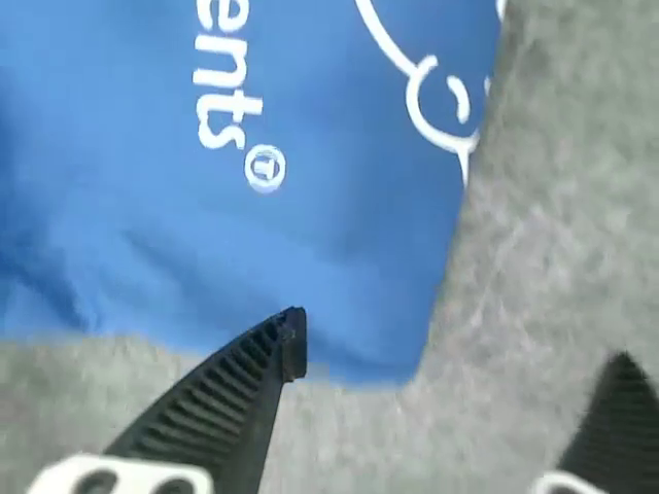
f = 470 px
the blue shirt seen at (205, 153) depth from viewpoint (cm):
16.7
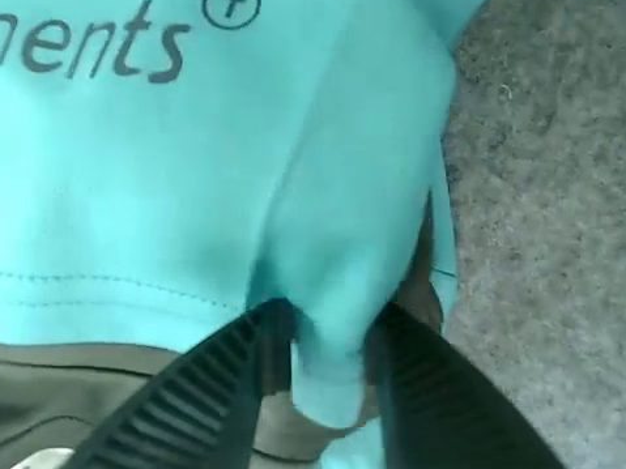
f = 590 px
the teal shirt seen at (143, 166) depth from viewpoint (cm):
11.8
